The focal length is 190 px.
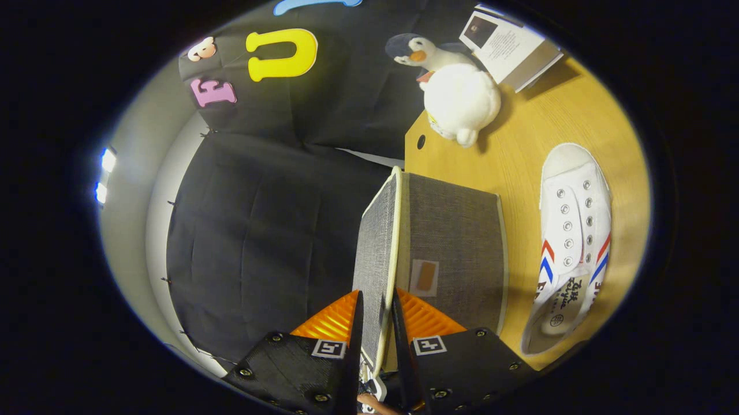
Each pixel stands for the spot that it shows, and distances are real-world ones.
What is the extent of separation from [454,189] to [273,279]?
3.198ft

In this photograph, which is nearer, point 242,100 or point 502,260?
point 502,260

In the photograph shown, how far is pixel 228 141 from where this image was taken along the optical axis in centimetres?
96.8

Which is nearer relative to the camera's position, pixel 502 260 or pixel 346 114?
pixel 502 260

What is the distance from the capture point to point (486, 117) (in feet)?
0.735

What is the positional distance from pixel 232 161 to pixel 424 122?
3.915ft

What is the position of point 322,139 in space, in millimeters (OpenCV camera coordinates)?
(-301, -505, 991)

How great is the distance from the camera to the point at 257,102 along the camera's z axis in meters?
0.658

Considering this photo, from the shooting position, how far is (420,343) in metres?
0.065

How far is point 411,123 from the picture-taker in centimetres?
72.7

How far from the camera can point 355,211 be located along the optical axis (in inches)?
40.17

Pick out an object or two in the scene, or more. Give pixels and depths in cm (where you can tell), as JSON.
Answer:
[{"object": "grey fabric storage box", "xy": [456, 248], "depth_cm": 18.2}, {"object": "white booklet-like box", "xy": [511, 46]}, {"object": "white lace-less shoe", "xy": [571, 242]}, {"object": "wooden table", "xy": [519, 144], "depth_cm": 20.3}, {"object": "white penguin plush", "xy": [459, 95], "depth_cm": 21.7}]

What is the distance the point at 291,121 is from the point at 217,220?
2.570ft

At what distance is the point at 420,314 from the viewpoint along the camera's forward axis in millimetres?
100

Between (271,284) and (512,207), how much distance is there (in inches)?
41.09

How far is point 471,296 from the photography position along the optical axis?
17.0cm

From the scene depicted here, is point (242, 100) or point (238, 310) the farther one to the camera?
point (238, 310)

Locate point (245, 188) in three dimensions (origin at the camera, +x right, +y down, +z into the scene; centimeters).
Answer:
(-76.7, -17.9, 93.3)
